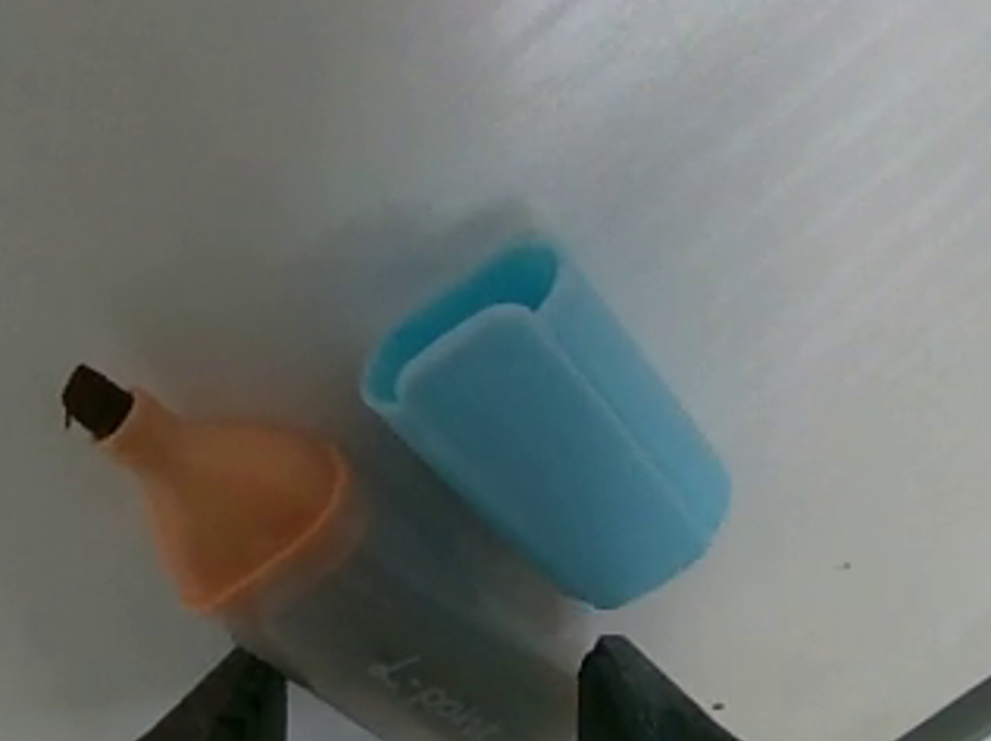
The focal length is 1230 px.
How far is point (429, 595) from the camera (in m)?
0.136
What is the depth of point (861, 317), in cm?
13.2
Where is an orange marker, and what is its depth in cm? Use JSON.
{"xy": [345, 598], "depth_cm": 13.1}
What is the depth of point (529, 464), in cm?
11.6
